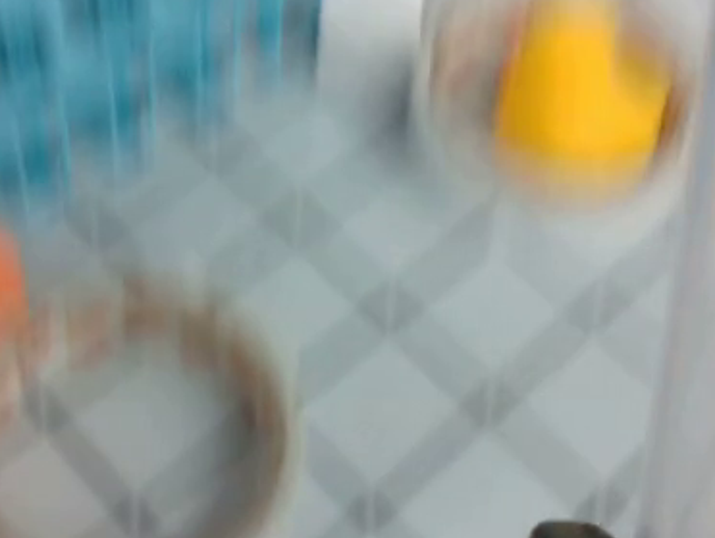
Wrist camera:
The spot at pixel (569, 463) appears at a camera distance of 334 mm.
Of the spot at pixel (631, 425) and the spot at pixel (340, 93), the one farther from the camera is the spot at pixel (340, 93).
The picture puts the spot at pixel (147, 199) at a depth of 371 mm.
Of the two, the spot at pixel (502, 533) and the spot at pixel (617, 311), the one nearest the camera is the spot at pixel (502, 533).
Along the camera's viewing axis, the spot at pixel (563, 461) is 334 mm out.
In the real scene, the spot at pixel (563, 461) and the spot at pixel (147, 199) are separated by 151 mm, point to point.
